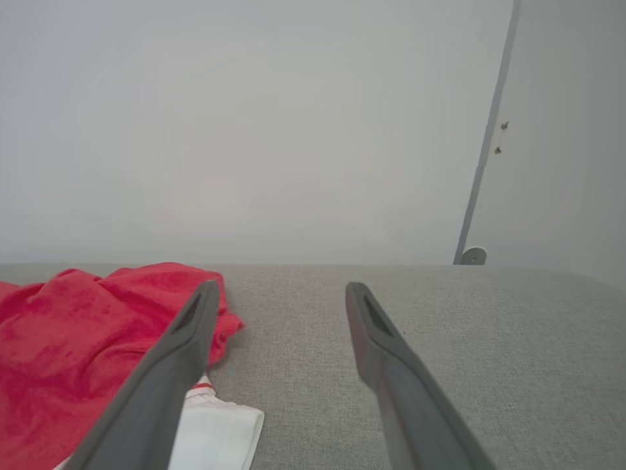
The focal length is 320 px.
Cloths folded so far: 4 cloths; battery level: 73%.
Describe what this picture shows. Two gripper fingers reach over a grey surface with crumpled red cloth and a white piece of material on the left, in front of a pale wall.
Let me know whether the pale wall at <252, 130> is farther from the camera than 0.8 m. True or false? False
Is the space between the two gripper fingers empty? Yes, it's empty.
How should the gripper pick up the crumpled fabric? Pinch a raised fold gently
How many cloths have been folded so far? 4 cloths
